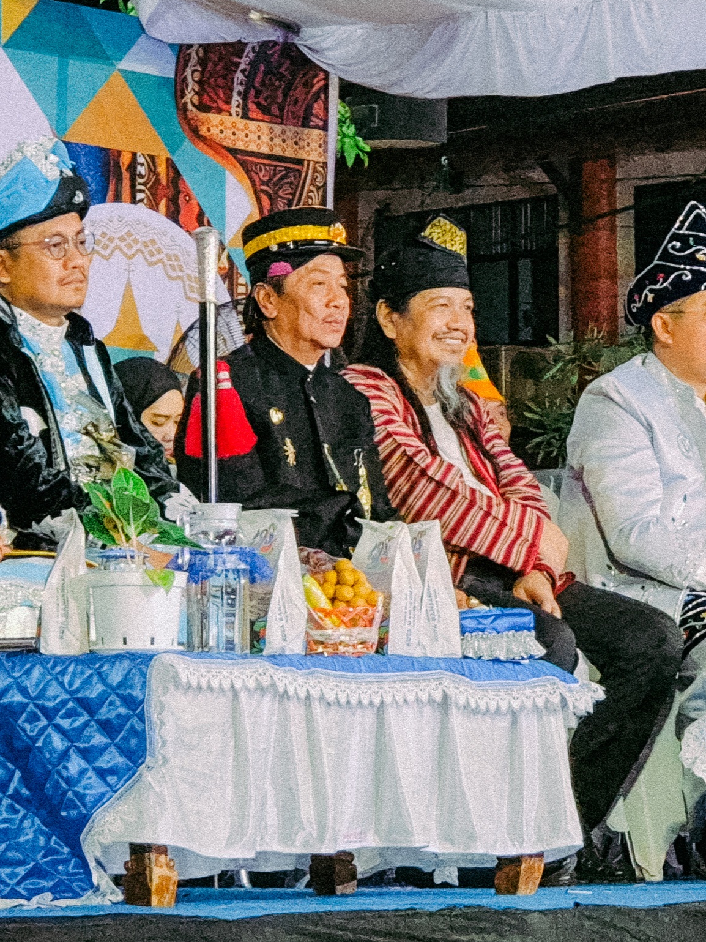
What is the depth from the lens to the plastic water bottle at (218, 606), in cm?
734.1
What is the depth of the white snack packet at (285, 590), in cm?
757.9
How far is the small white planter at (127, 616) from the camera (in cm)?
722.9
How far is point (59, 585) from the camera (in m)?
7.341
